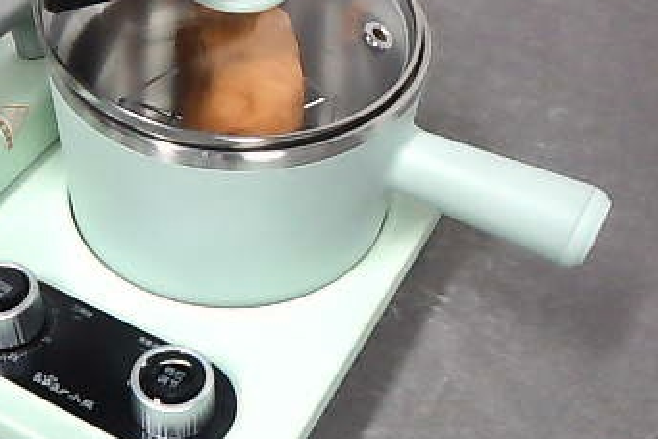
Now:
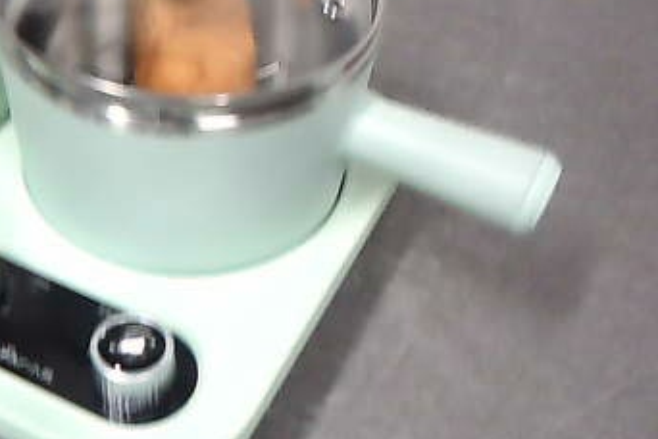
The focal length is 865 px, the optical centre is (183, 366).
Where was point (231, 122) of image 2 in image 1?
[278, 155]
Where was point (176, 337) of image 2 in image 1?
[215, 370]
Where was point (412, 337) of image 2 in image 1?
[453, 373]
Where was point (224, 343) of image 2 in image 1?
[263, 376]
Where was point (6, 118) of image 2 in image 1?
[54, 147]
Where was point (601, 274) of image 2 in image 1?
[646, 312]
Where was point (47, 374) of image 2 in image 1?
[88, 404]
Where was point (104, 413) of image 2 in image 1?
out of view
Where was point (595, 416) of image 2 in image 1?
out of view
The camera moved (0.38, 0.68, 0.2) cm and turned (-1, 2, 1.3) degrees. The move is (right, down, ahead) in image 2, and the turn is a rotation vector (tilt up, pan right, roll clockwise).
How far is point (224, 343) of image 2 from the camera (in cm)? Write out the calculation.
Same point in image 1: (263, 376)
Lens distortion: small
Without the rotation = (263, 376) rotated by (1, -2, -1.3) degrees = (233, 359)
Parallax in y = 359 - 343 = 16 px
Pixels from centre = 359 - 366 = -7 px
Depth = (focal length * move down - pixels from centre * move ahead) / parallax = (865 * 0.68 - (-7) * 0.2) / 16 = (588.2 - (-1.4)) / 16 = 589.6 / 16 = 36.9 cm
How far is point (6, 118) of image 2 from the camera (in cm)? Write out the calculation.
Same point in image 1: (54, 147)
Lens distortion: small
Without the rotation = (54, 147) rotated by (1, -2, -1.3) degrees = (17, 133)
Parallax in y = 133 - 118 = 15 px
Pixels from centre = 133 - 366 = -233 px
Depth = (focal length * move down - pixels from centre * move ahead) / parallax = (865 * 0.68 - (-233) * 0.2) / 15 = (588.2 - (-46.6)) / 15 = 634.8 / 15 = 42.3 cm
